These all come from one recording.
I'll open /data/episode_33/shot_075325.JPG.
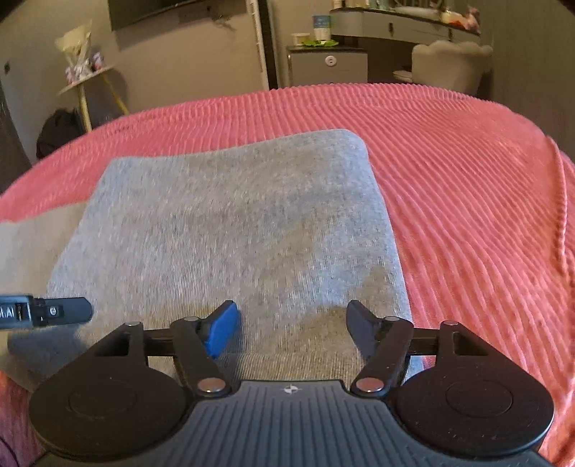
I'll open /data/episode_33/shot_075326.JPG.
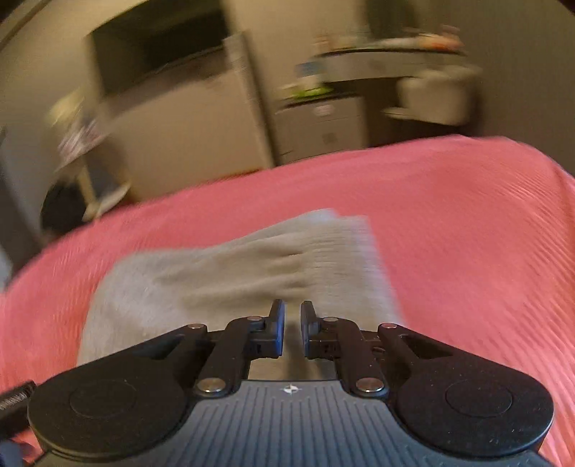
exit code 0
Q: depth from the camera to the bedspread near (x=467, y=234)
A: The camera is separated from the bedspread near (x=467, y=234) by 30.5 centimetres.
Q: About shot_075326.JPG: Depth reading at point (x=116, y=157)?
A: Relative to the camera, point (x=116, y=157) sits at a depth of 158.8 centimetres.
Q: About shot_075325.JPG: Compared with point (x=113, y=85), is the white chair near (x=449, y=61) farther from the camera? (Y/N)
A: N.
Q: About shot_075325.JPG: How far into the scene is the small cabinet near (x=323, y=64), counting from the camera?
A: Measured from the camera, the small cabinet near (x=323, y=64) is 119.2 centimetres away.
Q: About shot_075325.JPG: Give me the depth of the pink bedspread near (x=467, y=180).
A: The distance from the camera to the pink bedspread near (x=467, y=180) is 26.3 centimetres.
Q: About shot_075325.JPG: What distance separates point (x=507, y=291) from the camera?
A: The distance between the lens and point (x=507, y=291) is 16.1 centimetres.
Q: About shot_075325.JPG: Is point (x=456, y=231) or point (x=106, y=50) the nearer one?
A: Point (x=456, y=231) and point (x=106, y=50) differ in depth, and the closer of them is point (x=456, y=231).
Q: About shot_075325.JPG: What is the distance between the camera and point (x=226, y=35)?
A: Point (x=226, y=35) appears at a camera distance of 132.2 centimetres.
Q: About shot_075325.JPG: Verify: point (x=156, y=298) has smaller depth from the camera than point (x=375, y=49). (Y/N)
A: Y.
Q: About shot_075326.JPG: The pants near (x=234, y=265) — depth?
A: The camera sees the pants near (x=234, y=265) at a depth of 26.2 centimetres.
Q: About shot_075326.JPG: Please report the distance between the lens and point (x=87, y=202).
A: Point (x=87, y=202) appears at a camera distance of 135.7 centimetres.
